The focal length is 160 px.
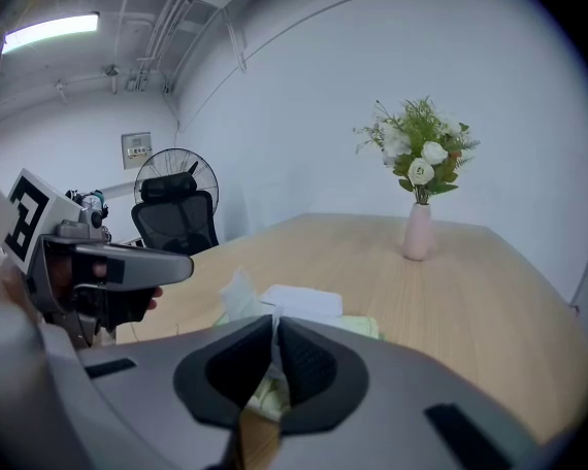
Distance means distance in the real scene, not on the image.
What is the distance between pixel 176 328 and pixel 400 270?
16.50 inches

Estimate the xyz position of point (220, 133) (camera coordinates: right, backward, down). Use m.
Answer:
(-0.718, -1.310, -1.032)

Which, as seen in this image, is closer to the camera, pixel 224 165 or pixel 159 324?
pixel 159 324

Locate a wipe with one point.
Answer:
(235, 292)

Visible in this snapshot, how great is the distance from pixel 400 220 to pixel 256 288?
2.199 ft

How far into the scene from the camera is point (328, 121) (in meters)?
0.757

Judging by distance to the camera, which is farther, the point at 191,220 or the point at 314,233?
the point at 191,220

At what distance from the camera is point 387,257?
0.341 metres

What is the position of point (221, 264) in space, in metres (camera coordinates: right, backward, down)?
(-0.198, -0.393, 0.080)

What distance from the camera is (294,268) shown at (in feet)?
1.118

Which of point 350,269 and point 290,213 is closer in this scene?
point 350,269

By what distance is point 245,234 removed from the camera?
1526 millimetres

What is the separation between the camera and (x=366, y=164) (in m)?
0.726

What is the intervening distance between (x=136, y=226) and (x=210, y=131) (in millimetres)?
1309

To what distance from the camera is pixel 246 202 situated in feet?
4.508

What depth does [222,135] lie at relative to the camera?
4.267 ft

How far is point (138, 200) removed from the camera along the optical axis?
37.05 inches

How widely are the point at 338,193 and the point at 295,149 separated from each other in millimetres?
397
